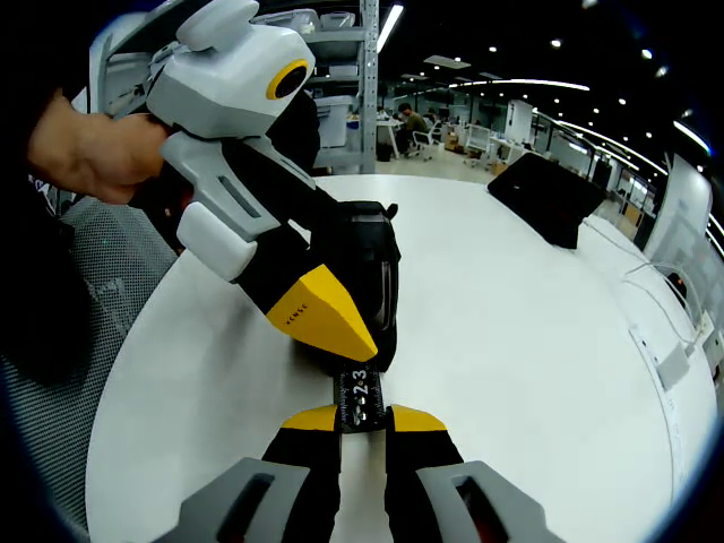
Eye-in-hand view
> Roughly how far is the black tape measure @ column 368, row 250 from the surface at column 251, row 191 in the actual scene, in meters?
Approximately 0.065 meters.
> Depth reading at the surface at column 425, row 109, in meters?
Approximately 4.381 meters.
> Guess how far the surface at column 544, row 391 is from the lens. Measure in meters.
Approximately 0.129 meters.
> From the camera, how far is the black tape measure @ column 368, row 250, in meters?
Approximately 0.116 meters.
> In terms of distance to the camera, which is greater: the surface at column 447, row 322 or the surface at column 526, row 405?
The surface at column 447, row 322.
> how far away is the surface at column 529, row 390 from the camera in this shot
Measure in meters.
Approximately 0.132 meters.
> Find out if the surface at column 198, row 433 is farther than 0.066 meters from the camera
Yes.
